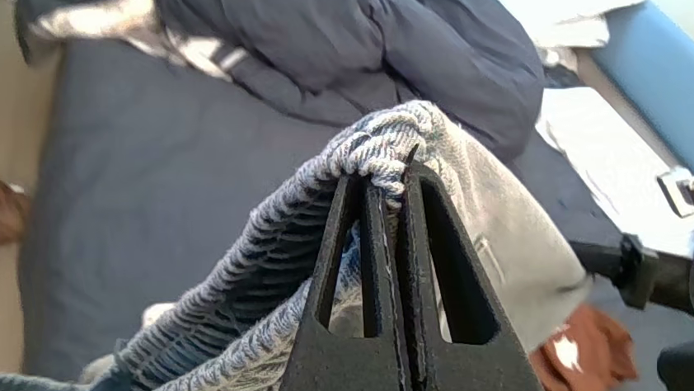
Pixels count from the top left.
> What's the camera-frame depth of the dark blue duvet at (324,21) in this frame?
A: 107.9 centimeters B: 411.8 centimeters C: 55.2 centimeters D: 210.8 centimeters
A
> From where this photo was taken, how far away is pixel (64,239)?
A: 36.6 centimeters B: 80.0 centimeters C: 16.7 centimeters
B
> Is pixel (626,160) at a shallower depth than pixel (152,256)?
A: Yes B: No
B
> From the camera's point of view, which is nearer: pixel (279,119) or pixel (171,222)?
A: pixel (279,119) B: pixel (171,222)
B
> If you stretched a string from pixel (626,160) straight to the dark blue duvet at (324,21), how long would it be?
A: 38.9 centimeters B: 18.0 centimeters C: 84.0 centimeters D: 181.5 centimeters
C
